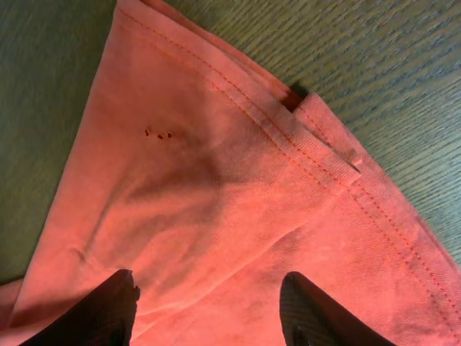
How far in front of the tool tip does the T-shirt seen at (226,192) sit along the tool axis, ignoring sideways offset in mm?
81
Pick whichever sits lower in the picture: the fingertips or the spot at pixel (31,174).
the fingertips
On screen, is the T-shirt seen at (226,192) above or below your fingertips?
above
